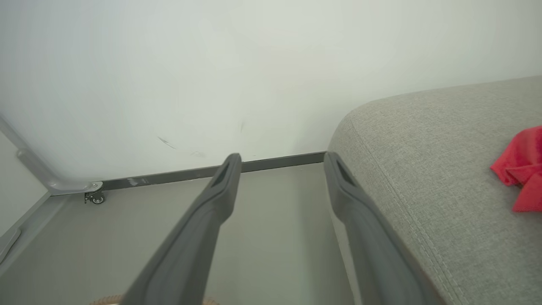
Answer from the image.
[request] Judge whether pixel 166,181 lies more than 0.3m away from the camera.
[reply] yes
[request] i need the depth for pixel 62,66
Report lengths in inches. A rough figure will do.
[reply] 21in
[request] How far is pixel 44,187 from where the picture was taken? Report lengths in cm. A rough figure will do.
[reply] 70cm
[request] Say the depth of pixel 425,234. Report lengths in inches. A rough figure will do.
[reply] 7in
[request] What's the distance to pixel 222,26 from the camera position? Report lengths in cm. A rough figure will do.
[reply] 48cm
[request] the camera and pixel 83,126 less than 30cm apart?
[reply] no
